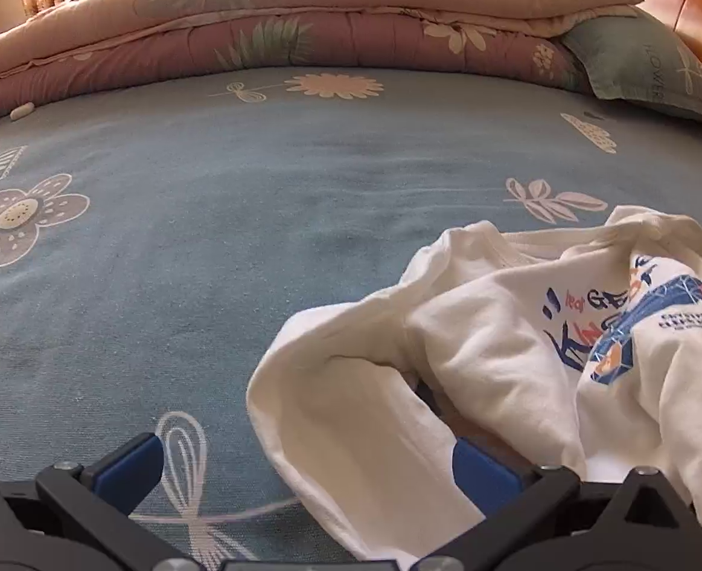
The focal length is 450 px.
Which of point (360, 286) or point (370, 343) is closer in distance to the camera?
point (370, 343)

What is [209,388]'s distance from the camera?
0.23 m

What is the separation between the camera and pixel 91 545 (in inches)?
2.34

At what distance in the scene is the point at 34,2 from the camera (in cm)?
154.0

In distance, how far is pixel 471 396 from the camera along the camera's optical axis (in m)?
0.17

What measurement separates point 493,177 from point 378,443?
1.160ft

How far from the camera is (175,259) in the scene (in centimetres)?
31.3

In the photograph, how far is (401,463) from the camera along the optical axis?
0.16 m

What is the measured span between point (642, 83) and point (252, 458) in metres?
0.90

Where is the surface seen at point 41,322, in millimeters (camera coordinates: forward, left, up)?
(259, 214, -21)

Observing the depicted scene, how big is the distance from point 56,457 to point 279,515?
12.5 centimetres

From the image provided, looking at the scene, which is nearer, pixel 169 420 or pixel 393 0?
pixel 169 420

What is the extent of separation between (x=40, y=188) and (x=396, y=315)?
43.5 cm

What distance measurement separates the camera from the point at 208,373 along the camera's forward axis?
23.9 cm

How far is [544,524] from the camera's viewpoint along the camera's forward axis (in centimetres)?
7.1

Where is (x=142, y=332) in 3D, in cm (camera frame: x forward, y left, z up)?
(25.7, 12.9, -2.7)

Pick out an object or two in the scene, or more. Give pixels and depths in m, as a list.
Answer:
- crumpled white T-shirt [525,347]: 0.174 m
- folded quilt [253,27]: 0.696 m
- bed [205,238]: 0.332 m

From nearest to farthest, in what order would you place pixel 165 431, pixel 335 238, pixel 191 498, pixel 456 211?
pixel 191 498, pixel 165 431, pixel 335 238, pixel 456 211
